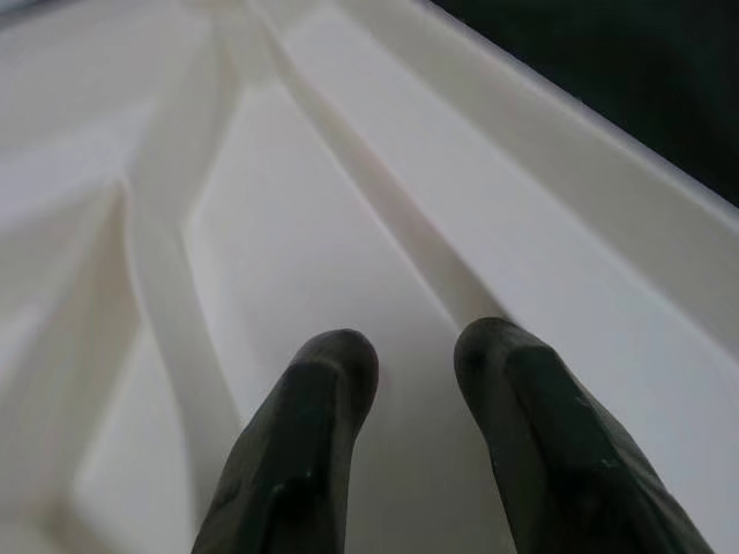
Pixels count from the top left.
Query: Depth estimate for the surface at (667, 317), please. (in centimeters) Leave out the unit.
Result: 10.9
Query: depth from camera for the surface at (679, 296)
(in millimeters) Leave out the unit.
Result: 110
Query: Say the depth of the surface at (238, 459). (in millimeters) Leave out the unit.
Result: 64
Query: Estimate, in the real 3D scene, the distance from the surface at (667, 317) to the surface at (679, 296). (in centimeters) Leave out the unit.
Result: 0.6
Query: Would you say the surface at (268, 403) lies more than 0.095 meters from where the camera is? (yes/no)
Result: No
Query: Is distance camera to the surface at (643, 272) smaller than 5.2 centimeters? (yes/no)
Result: No
